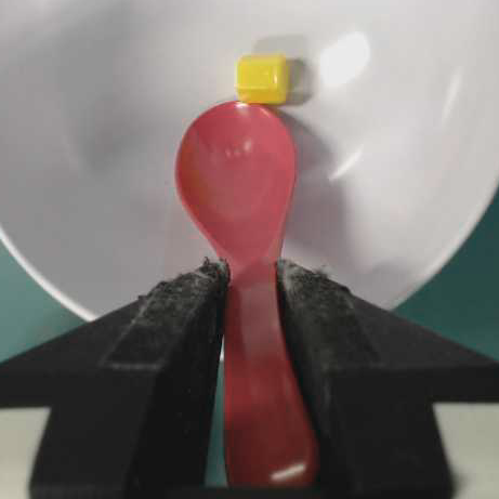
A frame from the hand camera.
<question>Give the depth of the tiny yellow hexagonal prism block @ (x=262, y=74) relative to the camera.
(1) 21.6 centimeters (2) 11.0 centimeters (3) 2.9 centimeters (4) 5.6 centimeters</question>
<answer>1</answer>
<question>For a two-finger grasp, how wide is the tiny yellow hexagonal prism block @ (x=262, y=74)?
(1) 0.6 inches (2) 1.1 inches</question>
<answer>1</answer>
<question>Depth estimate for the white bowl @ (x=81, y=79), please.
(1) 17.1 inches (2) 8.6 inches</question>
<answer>2</answer>
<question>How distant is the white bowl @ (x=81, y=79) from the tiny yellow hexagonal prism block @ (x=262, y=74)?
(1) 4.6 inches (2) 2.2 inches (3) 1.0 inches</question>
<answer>2</answer>
